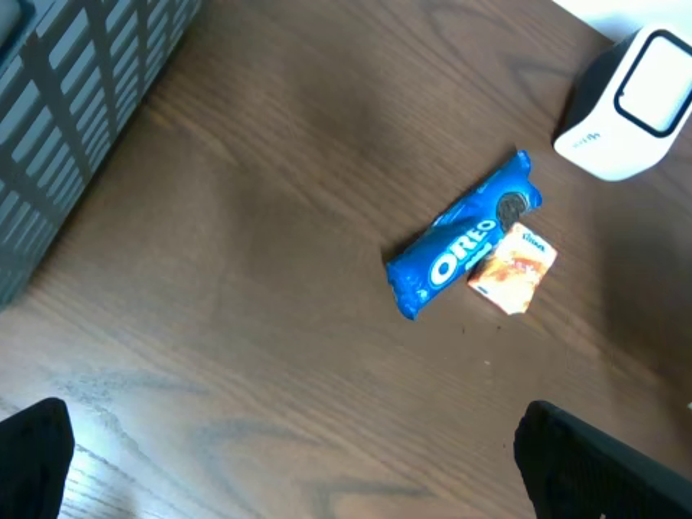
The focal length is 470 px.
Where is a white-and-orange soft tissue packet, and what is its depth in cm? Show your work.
Location: (508, 276)
Edges: (492, 300), (539, 236)
Apparent size = sqrt((539 - 492)**2 + (300 - 236)**2) = 79 px
Real size ~ 7.6 cm
Depth = focal length * real size / apparent size = 470 * 7.6 / 79 = 45.2 cm
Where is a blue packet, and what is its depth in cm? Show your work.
Location: (469, 228)
Edges: (446, 212), (484, 255)
Apparent size = sqrt((484 - 446)**2 + (255 - 212)**2) = 57 px
Real size ~ 5.3 cm
Depth = focal length * real size / apparent size = 470 * 5.3 / 57 = 43.7 cm
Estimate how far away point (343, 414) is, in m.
0.40
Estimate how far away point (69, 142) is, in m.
0.26
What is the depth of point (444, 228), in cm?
42.5
